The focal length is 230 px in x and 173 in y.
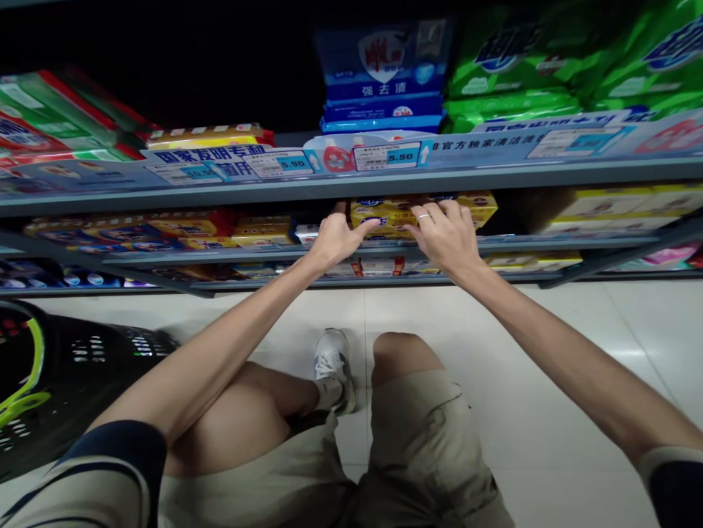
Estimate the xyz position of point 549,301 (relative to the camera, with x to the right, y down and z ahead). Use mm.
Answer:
(707, 179, 778)

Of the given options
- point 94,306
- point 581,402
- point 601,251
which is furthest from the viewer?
point 94,306

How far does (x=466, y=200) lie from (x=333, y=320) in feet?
2.007

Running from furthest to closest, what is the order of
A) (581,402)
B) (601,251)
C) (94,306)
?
(94,306), (601,251), (581,402)

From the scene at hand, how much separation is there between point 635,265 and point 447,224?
0.624m

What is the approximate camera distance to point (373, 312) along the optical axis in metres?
0.777

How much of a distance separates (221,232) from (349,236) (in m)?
0.274

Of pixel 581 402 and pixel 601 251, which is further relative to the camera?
pixel 601 251

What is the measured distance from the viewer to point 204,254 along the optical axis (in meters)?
0.527

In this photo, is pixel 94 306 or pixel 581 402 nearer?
pixel 581 402

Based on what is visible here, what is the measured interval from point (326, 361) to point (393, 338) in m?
0.265

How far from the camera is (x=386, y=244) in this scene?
17.86 inches

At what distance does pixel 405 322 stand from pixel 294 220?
54.3cm

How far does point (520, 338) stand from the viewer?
0.263 metres

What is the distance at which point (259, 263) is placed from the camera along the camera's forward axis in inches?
25.03

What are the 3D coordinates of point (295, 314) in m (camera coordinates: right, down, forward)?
(-0.188, 0.227, 0.791)

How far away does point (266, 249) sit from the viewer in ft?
1.572

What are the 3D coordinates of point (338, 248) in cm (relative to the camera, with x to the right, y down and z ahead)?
(-1.8, -2.8, 32.5)

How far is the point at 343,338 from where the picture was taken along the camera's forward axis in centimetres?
70.3

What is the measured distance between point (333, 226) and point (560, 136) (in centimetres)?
27.6

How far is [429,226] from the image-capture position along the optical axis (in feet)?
0.995

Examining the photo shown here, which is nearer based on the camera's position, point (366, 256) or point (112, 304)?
point (366, 256)

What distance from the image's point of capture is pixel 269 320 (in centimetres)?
26.5
